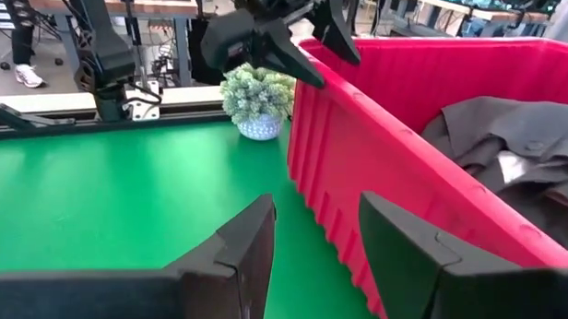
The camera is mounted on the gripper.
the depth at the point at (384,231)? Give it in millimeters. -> 82 mm
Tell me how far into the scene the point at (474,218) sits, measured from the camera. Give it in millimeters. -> 160 mm
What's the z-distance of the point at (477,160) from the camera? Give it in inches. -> 17.2 in
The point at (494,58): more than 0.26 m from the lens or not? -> Yep
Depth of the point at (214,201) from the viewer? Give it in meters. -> 0.458 m
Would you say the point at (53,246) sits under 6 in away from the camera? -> Nope
